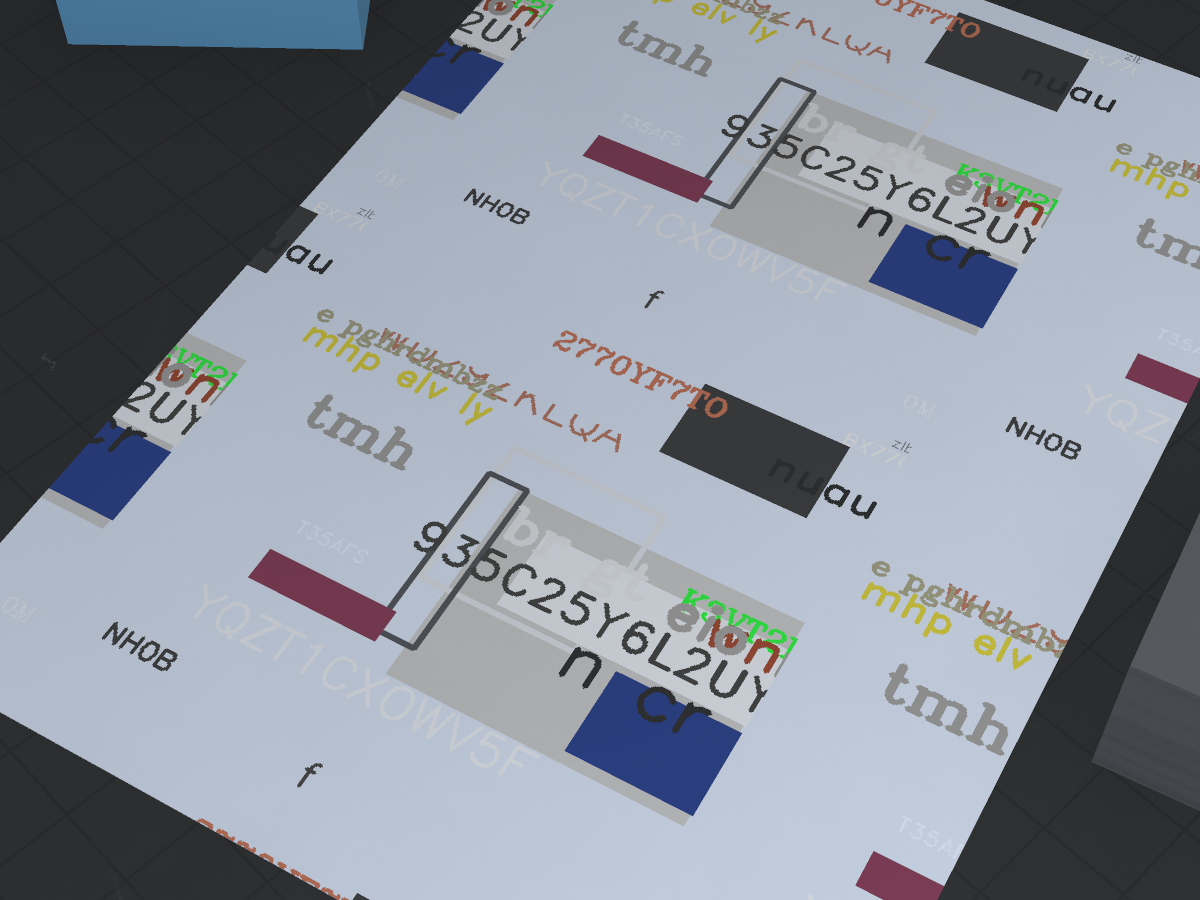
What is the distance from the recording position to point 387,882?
0.397 meters

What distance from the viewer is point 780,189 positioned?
505 millimetres

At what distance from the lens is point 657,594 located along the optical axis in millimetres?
436

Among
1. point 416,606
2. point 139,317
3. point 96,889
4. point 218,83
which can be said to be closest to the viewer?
point 96,889

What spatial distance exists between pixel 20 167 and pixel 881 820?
26.8cm

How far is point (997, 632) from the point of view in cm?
43.0

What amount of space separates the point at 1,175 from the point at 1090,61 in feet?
0.913

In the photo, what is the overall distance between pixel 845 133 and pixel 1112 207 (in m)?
0.068

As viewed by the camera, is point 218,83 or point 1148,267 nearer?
point 1148,267

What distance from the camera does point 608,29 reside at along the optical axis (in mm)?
539

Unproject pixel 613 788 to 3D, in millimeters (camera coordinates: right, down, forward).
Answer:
(3, 67, 409)

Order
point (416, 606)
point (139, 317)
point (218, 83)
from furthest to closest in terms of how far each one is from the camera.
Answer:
point (218, 83) > point (139, 317) > point (416, 606)

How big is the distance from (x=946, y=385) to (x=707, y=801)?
0.119 meters

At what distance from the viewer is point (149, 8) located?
526mm

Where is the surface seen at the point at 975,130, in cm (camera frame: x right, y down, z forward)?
(9.5, -8.0, 51.7)

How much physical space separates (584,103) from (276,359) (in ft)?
0.359

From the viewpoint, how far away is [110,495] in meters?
0.451

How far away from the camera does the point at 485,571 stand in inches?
17.29

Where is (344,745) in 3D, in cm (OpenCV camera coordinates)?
(-5.2, 6.0, 41.5)

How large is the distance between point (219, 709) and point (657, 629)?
9.2 centimetres

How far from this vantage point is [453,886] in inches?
15.61

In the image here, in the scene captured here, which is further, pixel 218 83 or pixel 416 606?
pixel 218 83

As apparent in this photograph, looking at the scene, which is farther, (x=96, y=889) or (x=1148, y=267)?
(x=1148, y=267)
